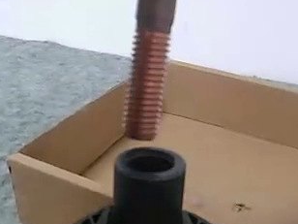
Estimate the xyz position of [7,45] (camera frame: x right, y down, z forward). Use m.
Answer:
(-0.151, -0.071, 0.481)

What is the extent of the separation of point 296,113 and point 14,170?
17.6 centimetres

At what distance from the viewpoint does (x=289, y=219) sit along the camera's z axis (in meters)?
0.221

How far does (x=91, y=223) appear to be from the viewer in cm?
11.2

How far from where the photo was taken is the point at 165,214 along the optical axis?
107 mm

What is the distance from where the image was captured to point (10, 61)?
0.435 metres

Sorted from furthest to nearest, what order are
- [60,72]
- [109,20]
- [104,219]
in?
[109,20]
[60,72]
[104,219]

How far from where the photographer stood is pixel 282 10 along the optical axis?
38.6 cm

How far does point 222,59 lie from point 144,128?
326 millimetres

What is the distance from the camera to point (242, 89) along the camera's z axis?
28.6 centimetres

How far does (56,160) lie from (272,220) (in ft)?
0.379

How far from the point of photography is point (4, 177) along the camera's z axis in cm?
25.3

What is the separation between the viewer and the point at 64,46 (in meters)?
0.483

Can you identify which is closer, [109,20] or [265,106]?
[265,106]

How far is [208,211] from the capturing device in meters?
0.224

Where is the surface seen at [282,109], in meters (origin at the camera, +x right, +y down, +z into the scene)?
(0.086, -0.002, 0.279)

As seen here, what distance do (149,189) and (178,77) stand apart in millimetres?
205

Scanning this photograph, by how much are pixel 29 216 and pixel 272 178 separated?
0.137m

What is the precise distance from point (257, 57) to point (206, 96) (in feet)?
0.435

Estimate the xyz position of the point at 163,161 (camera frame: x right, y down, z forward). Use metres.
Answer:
(0.004, 0.013, 0.115)

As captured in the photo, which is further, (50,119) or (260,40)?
(260,40)

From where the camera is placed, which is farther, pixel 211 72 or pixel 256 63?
pixel 256 63

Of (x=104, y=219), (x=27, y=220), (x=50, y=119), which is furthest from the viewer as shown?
(x=50, y=119)
